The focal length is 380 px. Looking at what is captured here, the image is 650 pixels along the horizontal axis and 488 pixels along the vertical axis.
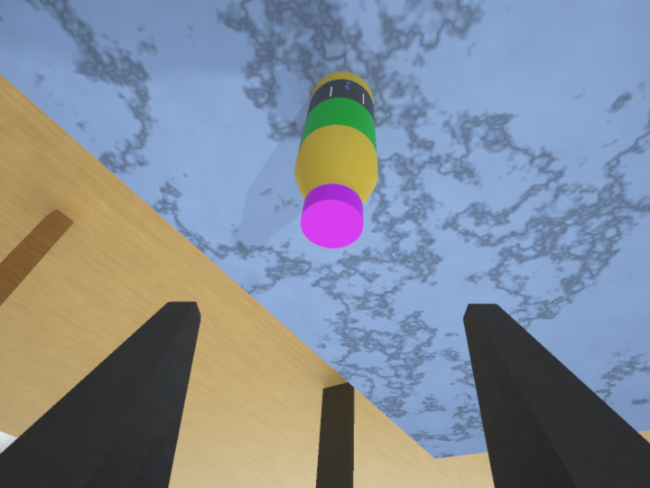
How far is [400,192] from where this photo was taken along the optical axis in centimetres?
33.5

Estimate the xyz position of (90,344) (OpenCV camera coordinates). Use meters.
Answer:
(-1.448, 0.622, 2.336)

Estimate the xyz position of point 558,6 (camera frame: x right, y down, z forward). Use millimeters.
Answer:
(145, -147, 234)

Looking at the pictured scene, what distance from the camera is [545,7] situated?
23.5cm

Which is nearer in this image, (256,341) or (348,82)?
(348,82)

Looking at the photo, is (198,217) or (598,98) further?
(198,217)

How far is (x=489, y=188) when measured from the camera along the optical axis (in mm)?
326

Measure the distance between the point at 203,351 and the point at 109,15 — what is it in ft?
7.459

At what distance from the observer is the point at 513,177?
12.48 inches

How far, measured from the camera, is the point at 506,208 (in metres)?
0.338

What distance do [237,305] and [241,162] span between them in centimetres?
173.5

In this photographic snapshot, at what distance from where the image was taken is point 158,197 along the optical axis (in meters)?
0.356

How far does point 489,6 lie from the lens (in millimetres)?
237

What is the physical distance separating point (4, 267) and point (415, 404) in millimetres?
1508

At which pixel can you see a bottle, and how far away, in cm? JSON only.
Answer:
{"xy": [337, 160], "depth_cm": 18.9}

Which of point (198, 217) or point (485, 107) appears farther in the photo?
point (198, 217)

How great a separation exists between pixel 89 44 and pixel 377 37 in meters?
0.203

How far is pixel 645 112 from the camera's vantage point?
274 mm
